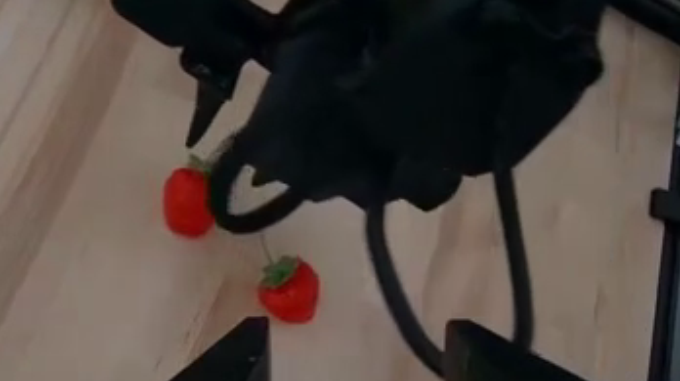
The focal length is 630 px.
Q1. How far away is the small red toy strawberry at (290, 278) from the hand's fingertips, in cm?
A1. 27.9 cm.

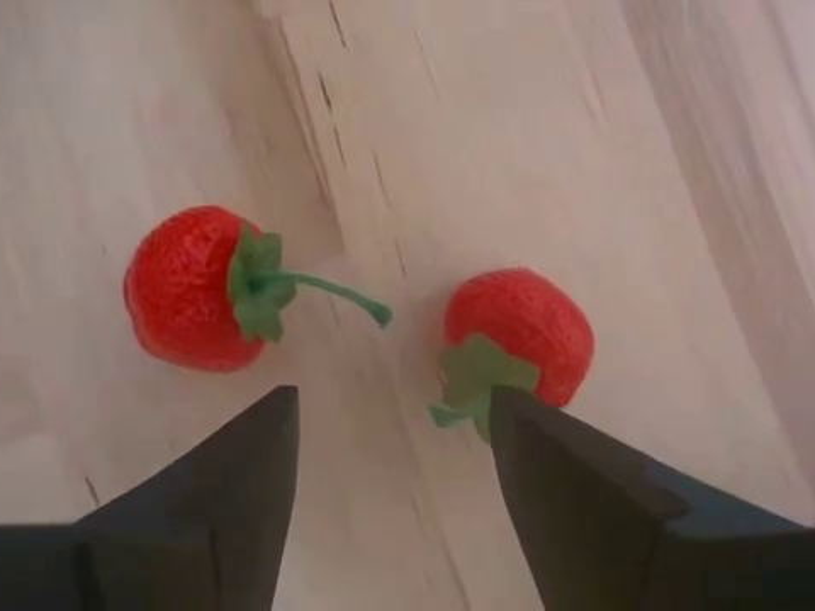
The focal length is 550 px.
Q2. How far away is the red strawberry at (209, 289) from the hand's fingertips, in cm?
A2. 4.8 cm.

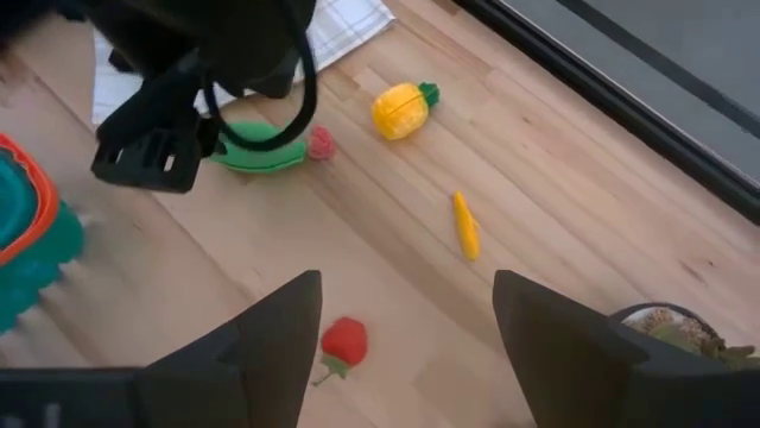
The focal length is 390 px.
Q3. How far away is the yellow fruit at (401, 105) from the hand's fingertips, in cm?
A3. 28.3 cm.

